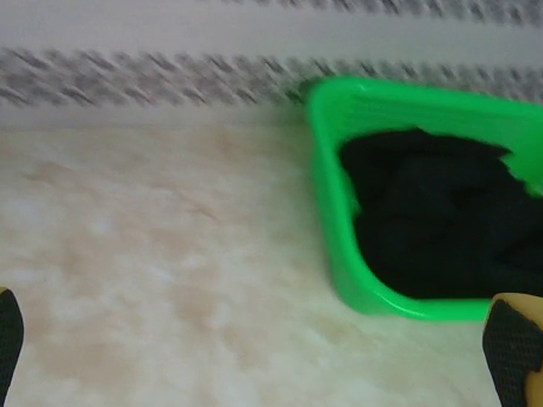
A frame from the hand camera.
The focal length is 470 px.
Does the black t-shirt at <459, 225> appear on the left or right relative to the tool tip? right
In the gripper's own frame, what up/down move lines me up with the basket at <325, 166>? 13.3 cm down
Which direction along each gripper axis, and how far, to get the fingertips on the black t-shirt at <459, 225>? 19.5 cm right, 19.0 cm down and 29.2 cm forward
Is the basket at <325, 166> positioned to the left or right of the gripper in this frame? right
